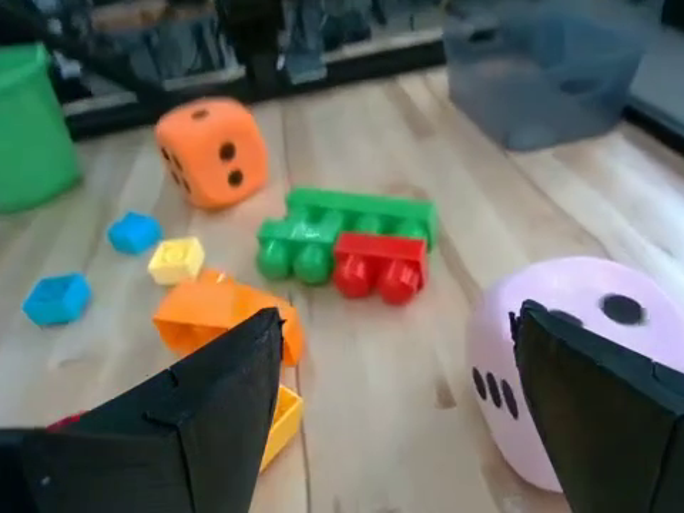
Q: farther from camera: the point at x=550, y=408 than the point at x=425, y=154? Answer yes or no.
A: No.
Q: Distance from camera to the point at x=181, y=291: does it exceed 10 cm? Answer yes or no.
A: Yes.
Q: Let me know the depth of the point at x=20, y=74. In cm, please. Round it. Answer in a sentence.
A: I'd say 44 cm.
Q: Say whether the point at x=10, y=131 sits closer to the lens than the point at x=39, y=375 does. Answer yes or no.
A: No.
